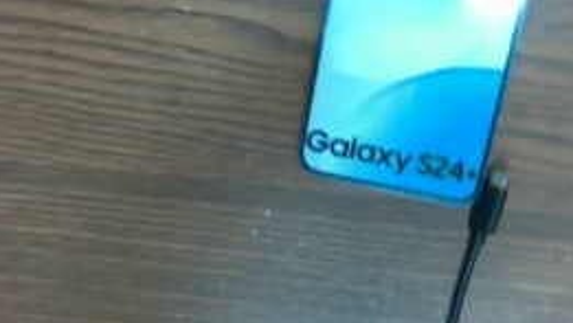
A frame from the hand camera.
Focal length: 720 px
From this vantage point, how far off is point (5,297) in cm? Measured from the camera, point (5,297) is 33.9 cm away.
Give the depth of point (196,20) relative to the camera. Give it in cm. Point (196,20) has a depth from the camera of 29.6 cm.
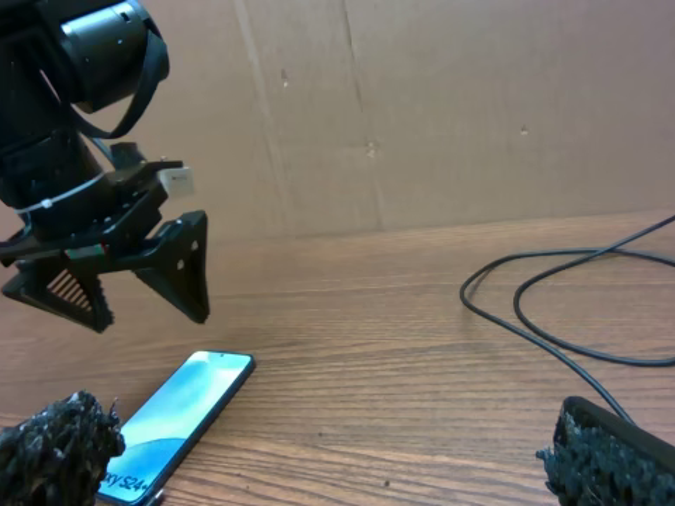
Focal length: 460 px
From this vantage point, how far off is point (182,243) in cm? Measured from the camera, point (182,243) is 28.8 cm away.
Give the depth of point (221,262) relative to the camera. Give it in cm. Point (221,262) has a depth from the camera of 67.4 cm.
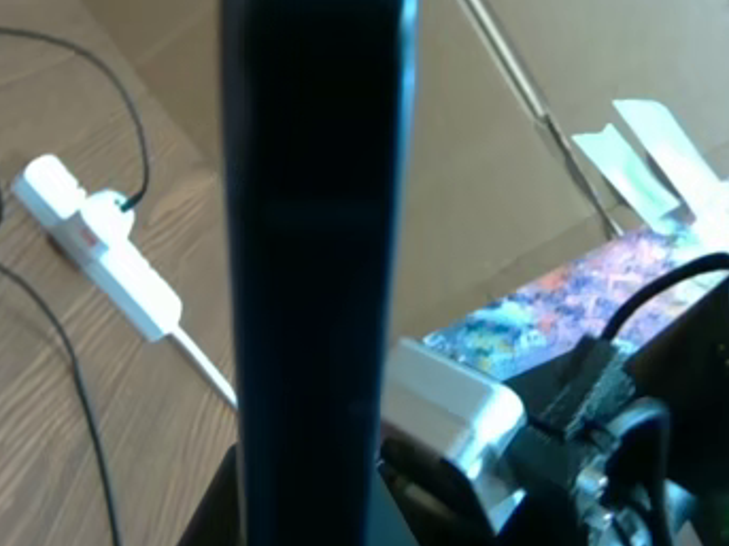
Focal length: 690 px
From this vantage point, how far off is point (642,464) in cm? Measured from the camera, point (642,464) is 23.5 cm away.
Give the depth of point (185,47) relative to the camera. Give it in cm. Point (185,47) has a depth from the camera of 95.3 cm.
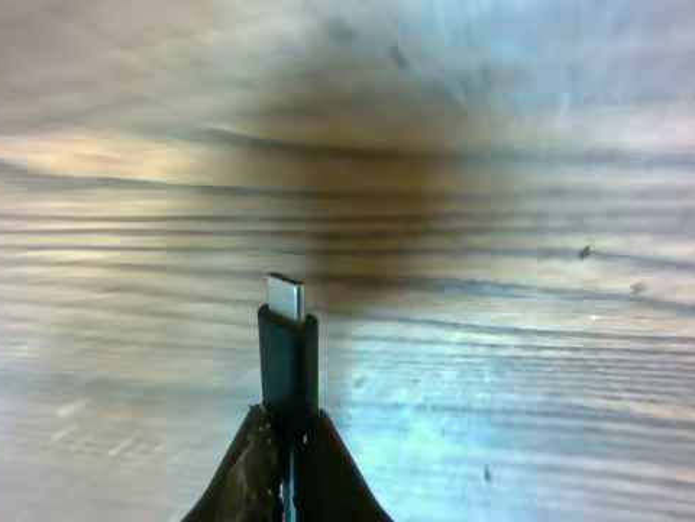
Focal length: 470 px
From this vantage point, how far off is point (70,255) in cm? Measured from the camera, point (70,255) is 12.6 cm away.
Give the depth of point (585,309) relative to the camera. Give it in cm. Point (585,309) has a depth from the camera of 11.5 cm.
